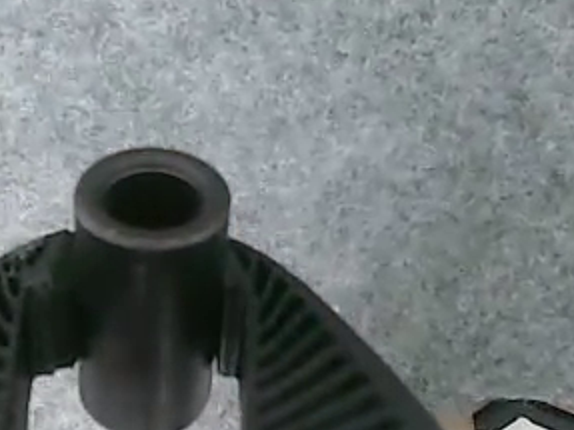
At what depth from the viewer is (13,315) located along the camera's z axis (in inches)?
4.32

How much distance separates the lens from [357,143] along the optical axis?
0.803 ft

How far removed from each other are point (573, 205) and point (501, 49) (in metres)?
0.045

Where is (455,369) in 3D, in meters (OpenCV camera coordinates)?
(0.045, 0.041, 0.257)

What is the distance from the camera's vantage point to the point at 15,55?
246 mm

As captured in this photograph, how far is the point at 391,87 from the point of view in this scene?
0.788 feet

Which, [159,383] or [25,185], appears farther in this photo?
[25,185]

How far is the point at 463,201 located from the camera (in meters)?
0.246

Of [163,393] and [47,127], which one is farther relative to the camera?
[47,127]

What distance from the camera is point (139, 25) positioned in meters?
0.241

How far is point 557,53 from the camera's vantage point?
235 millimetres

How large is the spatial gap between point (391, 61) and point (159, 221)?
0.424 ft

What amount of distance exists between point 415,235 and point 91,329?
144mm

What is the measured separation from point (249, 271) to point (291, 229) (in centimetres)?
13.0

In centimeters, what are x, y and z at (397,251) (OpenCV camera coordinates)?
(3.0, 0.9, 25.1)

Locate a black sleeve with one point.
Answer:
(151,275)

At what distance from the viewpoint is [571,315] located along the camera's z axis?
0.823ft
